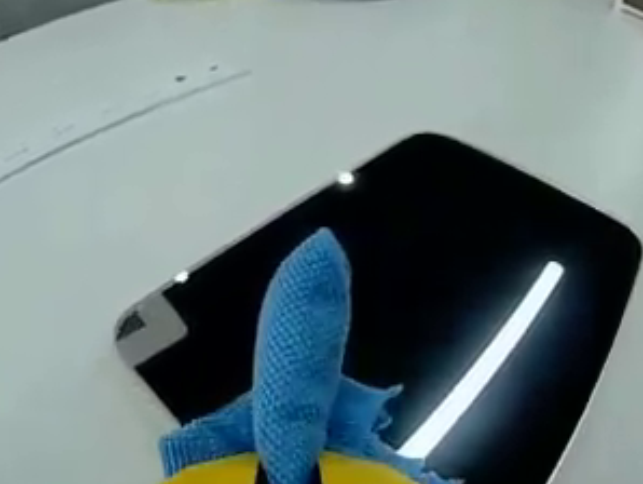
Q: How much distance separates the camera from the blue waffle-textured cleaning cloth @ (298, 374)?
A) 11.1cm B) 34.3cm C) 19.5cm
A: A) 11.1cm
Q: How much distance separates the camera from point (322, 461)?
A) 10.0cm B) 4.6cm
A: A) 10.0cm
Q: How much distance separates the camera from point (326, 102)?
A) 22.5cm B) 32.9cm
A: B) 32.9cm
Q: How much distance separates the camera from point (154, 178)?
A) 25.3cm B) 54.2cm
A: A) 25.3cm
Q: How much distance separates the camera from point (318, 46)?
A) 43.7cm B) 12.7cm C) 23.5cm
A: A) 43.7cm
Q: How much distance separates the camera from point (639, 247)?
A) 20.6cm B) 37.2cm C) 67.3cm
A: A) 20.6cm
